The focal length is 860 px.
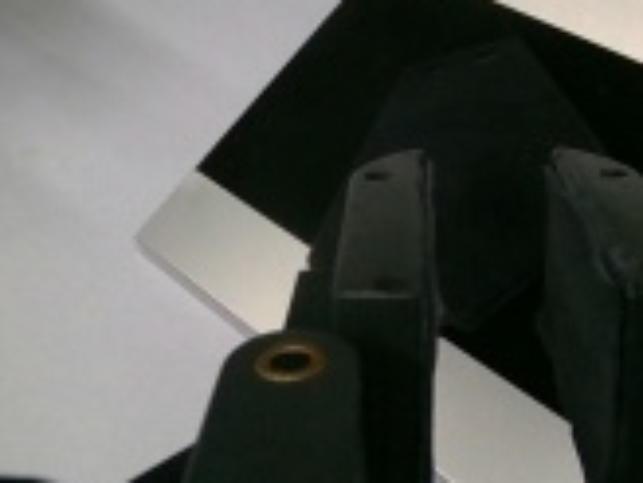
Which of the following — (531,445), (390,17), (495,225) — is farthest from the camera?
(390,17)

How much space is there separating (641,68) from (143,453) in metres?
0.184

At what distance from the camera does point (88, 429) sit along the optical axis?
0.263 m

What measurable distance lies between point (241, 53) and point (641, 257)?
0.247 meters

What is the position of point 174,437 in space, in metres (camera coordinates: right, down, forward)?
(-0.040, 0.054, 0.252)

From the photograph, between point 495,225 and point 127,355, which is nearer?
point 495,225

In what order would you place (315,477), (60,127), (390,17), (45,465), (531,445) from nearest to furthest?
(315,477) → (531,445) → (45,465) → (390,17) → (60,127)

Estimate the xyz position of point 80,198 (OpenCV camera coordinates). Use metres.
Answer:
(-0.081, -0.016, 0.302)

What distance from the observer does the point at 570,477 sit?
20.9 centimetres

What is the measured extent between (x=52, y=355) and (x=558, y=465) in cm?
15.7

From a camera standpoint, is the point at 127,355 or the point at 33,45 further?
the point at 33,45

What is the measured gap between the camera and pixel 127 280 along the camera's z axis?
28.1 centimetres

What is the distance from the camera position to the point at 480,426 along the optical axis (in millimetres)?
221

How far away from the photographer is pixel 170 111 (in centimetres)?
30.5

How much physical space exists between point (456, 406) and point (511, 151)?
74mm

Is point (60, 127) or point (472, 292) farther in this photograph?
point (60, 127)

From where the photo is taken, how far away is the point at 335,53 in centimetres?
28.8

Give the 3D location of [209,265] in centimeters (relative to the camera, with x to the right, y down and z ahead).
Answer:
(-3.3, 0.7, 26.9)

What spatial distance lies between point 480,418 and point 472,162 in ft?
0.239

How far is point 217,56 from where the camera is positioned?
0.309 metres

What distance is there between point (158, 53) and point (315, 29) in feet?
0.206

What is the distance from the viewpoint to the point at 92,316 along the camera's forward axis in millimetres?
279

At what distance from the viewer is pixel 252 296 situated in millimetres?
260
